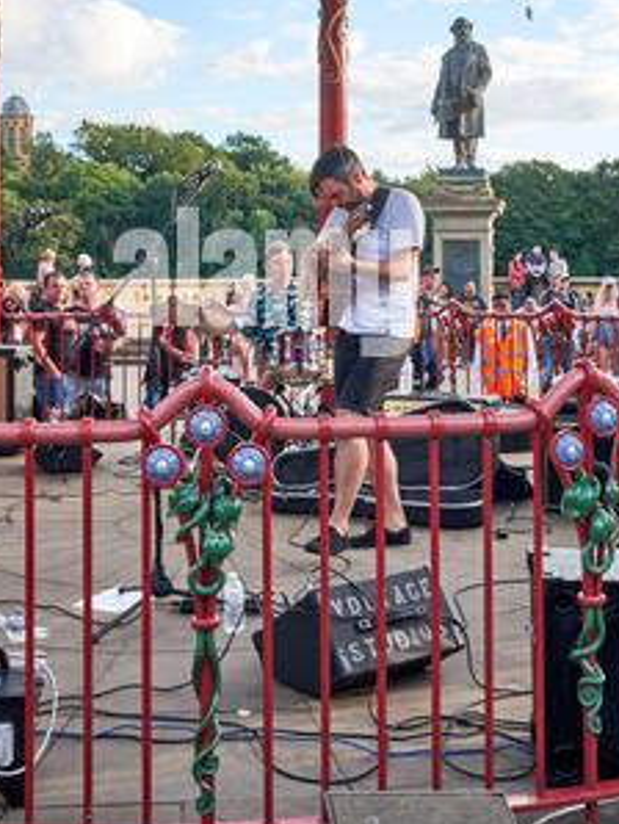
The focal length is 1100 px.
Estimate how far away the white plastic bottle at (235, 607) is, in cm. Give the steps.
Edges: (233, 570), (233, 636)
True size: about 25.9 cm
Apparent size = 636 - 570 = 66 px
Depth = focal length * true size / apparent size = 1100 * 25.9 / 66 = 431.7 cm
